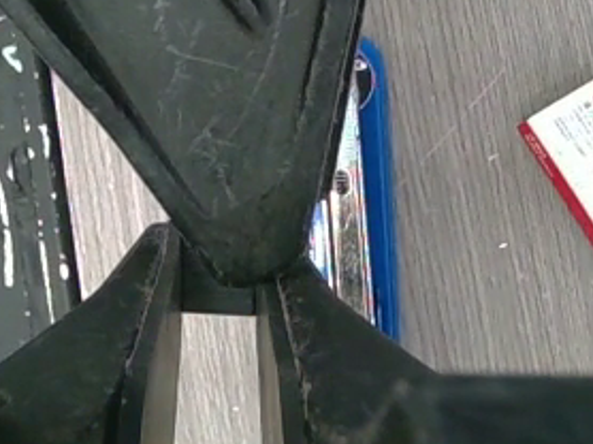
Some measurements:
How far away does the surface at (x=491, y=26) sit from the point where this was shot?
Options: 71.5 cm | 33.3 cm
33.3 cm
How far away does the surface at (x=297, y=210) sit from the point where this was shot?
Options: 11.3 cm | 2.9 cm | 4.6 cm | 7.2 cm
11.3 cm
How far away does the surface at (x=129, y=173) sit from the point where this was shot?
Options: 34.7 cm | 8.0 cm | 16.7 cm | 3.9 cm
34.7 cm
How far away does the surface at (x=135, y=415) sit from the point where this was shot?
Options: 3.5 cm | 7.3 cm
7.3 cm
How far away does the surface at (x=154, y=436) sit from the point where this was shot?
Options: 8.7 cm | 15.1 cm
8.7 cm
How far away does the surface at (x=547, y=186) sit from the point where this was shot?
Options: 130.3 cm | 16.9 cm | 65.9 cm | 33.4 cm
33.4 cm
